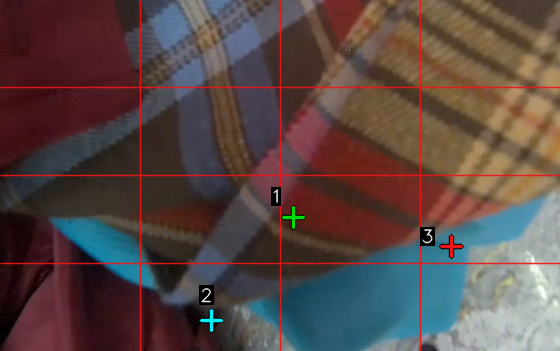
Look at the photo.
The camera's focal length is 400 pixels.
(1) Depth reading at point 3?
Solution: 0.097 m
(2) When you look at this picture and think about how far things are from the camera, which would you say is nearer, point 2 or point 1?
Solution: Point 1
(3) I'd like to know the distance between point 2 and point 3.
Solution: 0.077 m
